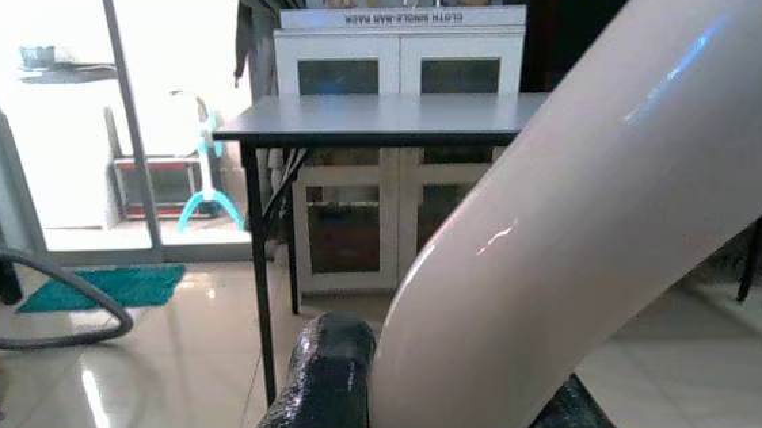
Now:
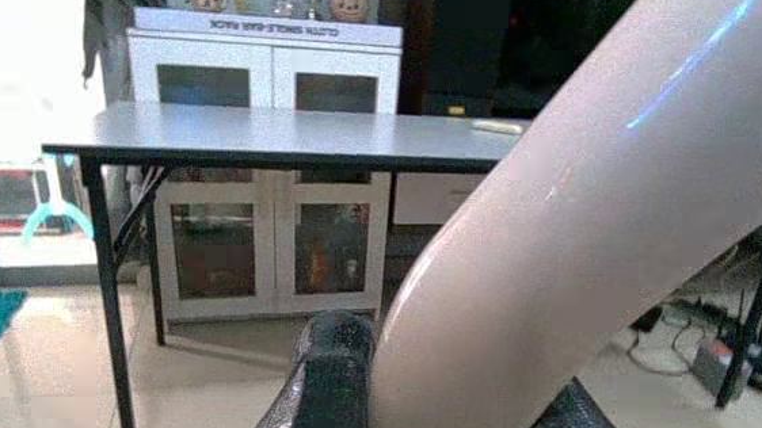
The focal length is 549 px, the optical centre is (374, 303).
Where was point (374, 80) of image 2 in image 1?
[498, 61]
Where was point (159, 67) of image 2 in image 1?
[299, 63]
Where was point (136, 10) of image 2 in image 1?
[281, 13]
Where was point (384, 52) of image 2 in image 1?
[507, 32]
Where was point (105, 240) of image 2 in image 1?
[255, 214]
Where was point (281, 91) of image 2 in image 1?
[407, 77]
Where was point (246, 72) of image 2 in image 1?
[375, 62]
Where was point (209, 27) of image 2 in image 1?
[343, 23]
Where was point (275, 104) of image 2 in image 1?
[402, 90]
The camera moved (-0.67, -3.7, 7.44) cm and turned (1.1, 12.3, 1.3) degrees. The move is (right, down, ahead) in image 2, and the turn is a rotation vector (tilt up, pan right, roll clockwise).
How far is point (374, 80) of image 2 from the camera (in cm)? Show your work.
Match in image 1: (498, 61)
Lens distortion: small
Without the rotation = (498, 61) rotated by (-1.1, -12.3, -1.3) degrees = (372, 78)
Parallax in x = 372 - 374 = -2 px, too small to triangulate
Depth by eye ~ 133.7 cm
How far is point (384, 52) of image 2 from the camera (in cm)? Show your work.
Match in image 1: (507, 32)
Lens distortion: small
Without the rotation = (507, 32) rotated by (-1.1, -12.3, -1.3) degrees = (380, 50)
Parallax in x = 380 - 384 = -4 px, too small to triangulate
Depth by eye ~ 132.1 cm
